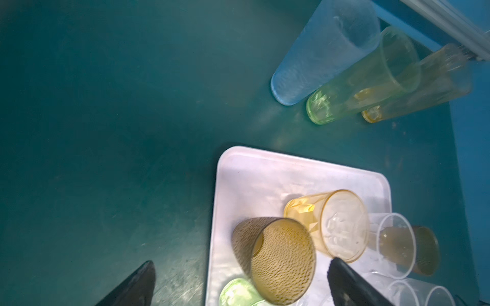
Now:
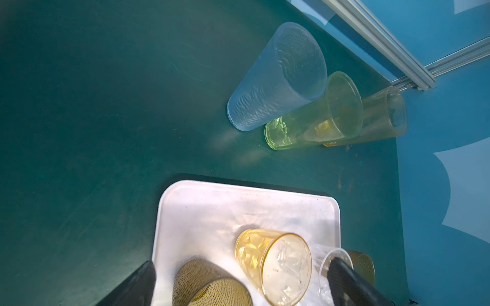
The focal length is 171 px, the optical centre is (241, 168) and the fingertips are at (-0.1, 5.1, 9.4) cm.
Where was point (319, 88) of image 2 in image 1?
[373, 42]
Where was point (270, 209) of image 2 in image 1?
[316, 181]
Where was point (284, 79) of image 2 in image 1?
[339, 31]
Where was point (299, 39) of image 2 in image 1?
[348, 0]
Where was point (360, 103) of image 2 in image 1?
[416, 59]
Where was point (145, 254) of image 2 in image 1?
[207, 211]
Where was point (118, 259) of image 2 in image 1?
[186, 213]
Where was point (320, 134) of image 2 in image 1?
[362, 100]
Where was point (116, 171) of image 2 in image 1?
[181, 137]
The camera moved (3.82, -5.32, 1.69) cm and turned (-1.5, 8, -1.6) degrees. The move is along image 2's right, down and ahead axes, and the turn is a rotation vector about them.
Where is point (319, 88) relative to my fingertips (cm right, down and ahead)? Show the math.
In image 1: (373, 42)
Lens distortion: small, but non-square pixels can throw off triangulation
Estimated depth ≈ 20.0 cm
Right of the camera ≈ 9.1 cm
Down from the camera ≈ -8.8 cm
From the fingertips = (right, down, depth) − fingertips = (9.1, -8.8, 20.0) − (-0.1, 5.1, 9.4) = (9.2, -13.9, 10.6) cm
If I closed now, would that point be between the fingertips? no
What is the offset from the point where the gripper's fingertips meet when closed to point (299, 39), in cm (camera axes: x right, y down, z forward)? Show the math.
In image 1: (348, 0)
Lens distortion: small, but non-square pixels can throw off triangulation
Estimated depth ≈ 19.5 cm
Right of the camera ≈ 6.7 cm
Down from the camera ≈ -13.8 cm
From the fingertips = (right, down, depth) − fingertips = (6.7, -13.8, 19.5) − (-0.1, 5.1, 9.4) = (6.8, -18.9, 10.1) cm
If I closed now, would that point be between the fingertips? no
